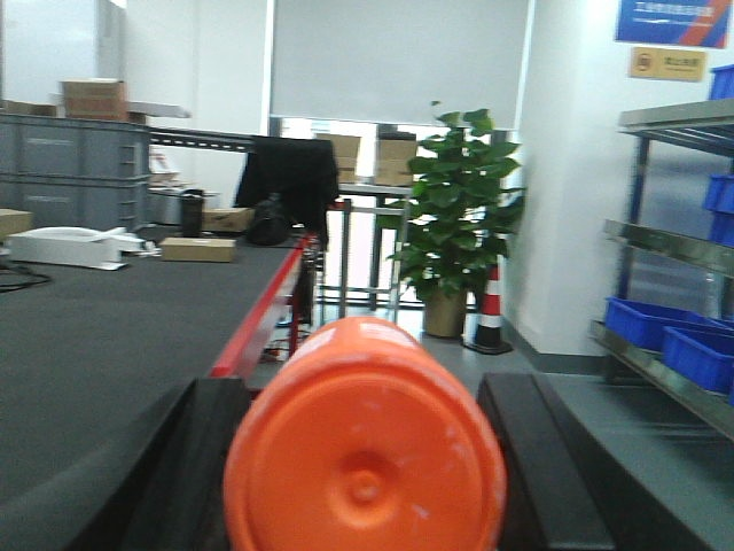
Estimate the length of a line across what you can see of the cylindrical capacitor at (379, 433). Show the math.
True span ≈ 4.1 cm
Opposite edges: (235, 433), (493, 433)
Apparent span = 493 - 235 = 258 px
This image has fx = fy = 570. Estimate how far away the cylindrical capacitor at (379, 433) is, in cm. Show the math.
Distance from the camera = focal length · true span / apparent span = 570 · 4.1 / 258 = 9.1 cm
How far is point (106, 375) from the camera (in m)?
0.849
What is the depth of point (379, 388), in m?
0.090
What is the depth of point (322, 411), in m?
0.090
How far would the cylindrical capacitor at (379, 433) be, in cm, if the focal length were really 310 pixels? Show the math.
Distance from the camera = focal length · true span / apparent span = 310 · 4.1 / 258 = 4.9 cm
